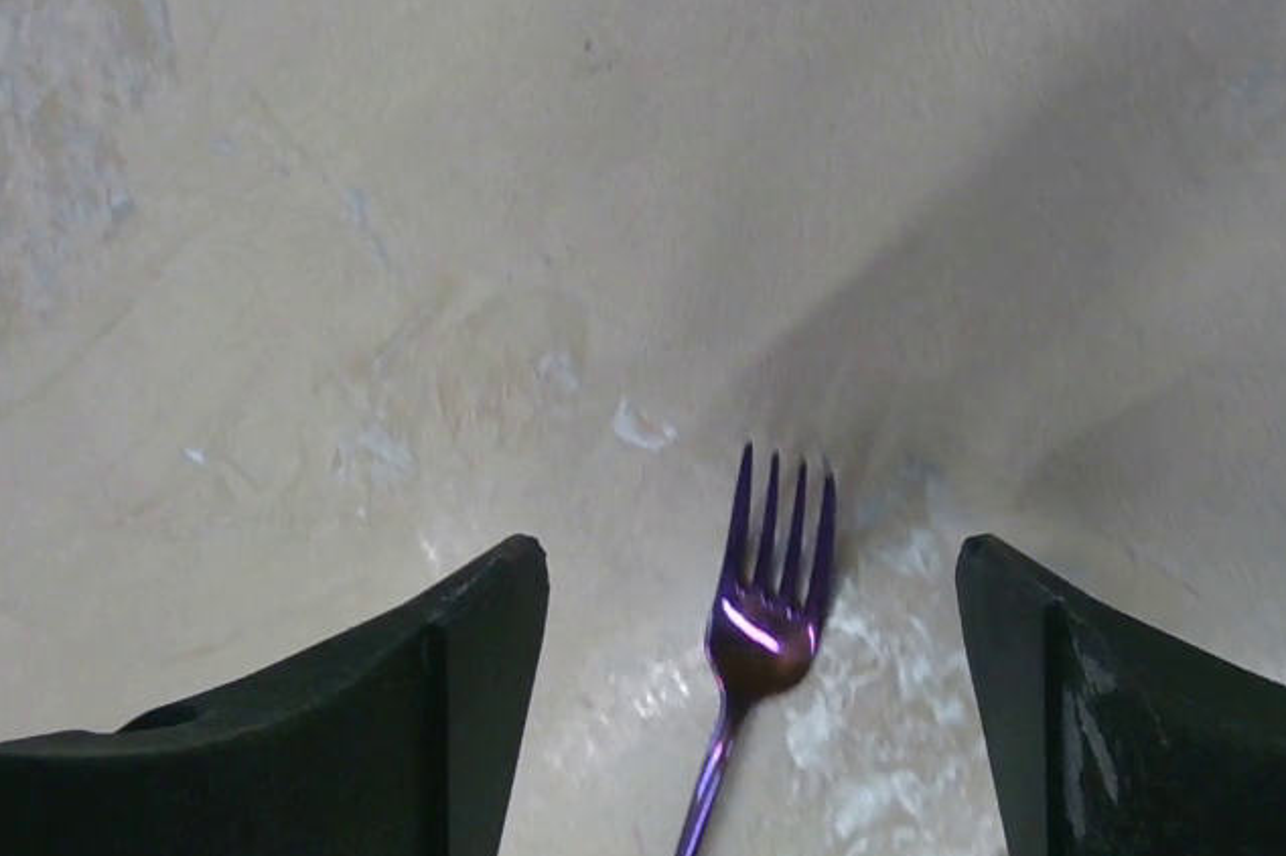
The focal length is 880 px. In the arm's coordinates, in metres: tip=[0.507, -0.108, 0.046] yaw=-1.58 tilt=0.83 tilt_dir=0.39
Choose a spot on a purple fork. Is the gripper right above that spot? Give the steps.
Purple fork: pixel (765, 625)
Where the gripper would land: (811, 517)
Offset right in the picture ≈ -0.010 m
Offset up in the picture ≈ -0.023 m
Picture right, in the arm's axes = (cos(yaw), sin(yaw)) = (cos(-1.58), sin(-1.58)) = (-0.009, -1.000)
Picture up, in the arm's axes = (-sin(yaw), cos(yaw)) = (1.000, -0.009)
Move = offset right × picture right + offset up × picture up = -0.010 × (-0.009, -1.000) + (-0.023) × (1.000, -0.009) = (-0.023, 0.010) m
Target = tip + move = (0.507, -0.108) + (-0.023, 0.010) = (0.484, -0.098) m
Length of the move = √((-0.023)² + 0.010²) = 0.025 m
Lined up (within 0.02 m)? 0.025 ≥ 0.02, so no
